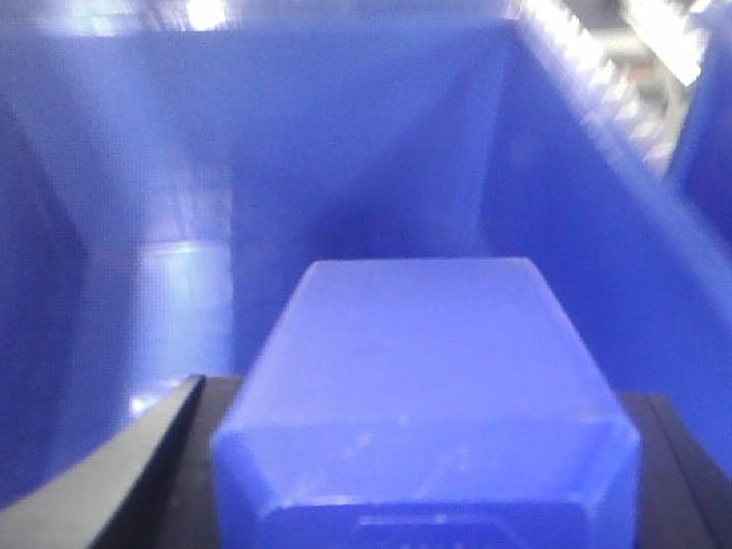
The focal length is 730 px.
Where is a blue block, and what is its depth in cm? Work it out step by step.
Pixel: (425, 451)
Endpoints: (214, 463), (636, 463)
Size in the image = 636 − 214 = 422 px
Physical size ≈ 4.3 cm
Distance from the camera = focal length × physical size / size in the image = 730 × 4.3 / 422 = 7.4 cm
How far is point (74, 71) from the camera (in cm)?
43.2
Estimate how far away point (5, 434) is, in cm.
37.7
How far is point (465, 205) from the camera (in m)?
0.554
